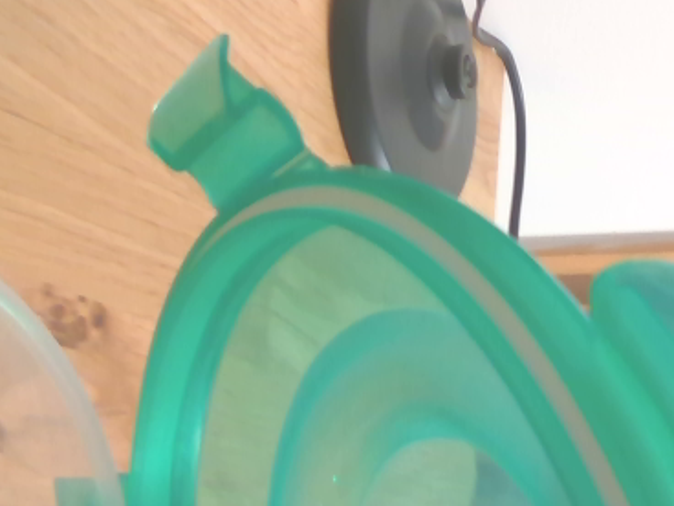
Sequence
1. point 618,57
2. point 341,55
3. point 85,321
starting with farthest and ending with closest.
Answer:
point 618,57, point 341,55, point 85,321

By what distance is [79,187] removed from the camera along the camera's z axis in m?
0.354

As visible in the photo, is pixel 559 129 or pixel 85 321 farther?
pixel 559 129

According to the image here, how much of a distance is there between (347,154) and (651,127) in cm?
37.9

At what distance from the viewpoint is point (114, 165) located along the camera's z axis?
1.214 feet

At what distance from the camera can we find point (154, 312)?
38.8cm

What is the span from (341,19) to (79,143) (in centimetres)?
18.7

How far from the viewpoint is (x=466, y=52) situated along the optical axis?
564 mm

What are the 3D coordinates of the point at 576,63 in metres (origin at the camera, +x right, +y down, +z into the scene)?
(0.162, -0.129, 0.749)

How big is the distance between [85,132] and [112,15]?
42 mm

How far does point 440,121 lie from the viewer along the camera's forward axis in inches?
22.56

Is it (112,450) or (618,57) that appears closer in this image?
(112,450)

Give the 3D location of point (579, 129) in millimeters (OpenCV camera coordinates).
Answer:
(185, -94, 838)

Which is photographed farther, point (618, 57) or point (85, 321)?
point (618, 57)

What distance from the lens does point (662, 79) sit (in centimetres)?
75.1

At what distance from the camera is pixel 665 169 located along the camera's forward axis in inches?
34.74

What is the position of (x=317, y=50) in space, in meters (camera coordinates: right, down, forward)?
(-0.008, -0.090, 0.497)

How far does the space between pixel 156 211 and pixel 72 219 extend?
0.043 metres

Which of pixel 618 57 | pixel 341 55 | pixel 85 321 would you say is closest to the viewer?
pixel 85 321

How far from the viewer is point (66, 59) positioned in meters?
0.351

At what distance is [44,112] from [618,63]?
49.3 cm

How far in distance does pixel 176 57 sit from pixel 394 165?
155 mm

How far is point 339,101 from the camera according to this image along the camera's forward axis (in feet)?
1.674
